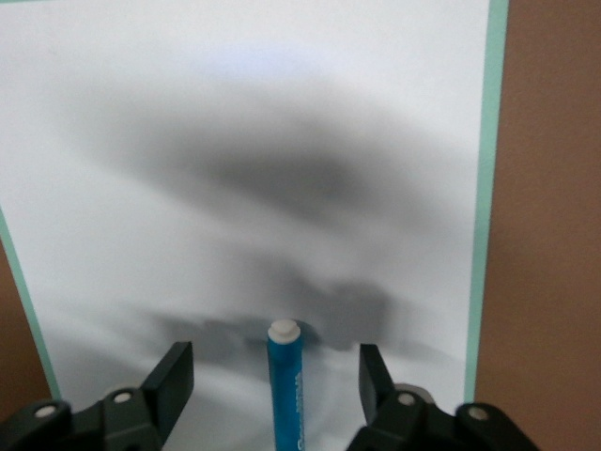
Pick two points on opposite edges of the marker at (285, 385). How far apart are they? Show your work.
Actual size: about 1.5 cm
Edges: (271, 385), (303, 385)
Apparent size = 303 - 271 = 32 px
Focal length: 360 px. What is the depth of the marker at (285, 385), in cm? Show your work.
Distance = focal length * actual size / apparent size = 360 * 1.5 / 32 = 16.9 cm
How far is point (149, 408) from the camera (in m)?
0.12
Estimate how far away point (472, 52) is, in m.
0.14
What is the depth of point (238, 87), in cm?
14.6
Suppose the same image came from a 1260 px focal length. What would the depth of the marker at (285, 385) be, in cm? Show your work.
Distance = focal length * actual size / apparent size = 1260 * 1.5 / 32 = 59.1 cm
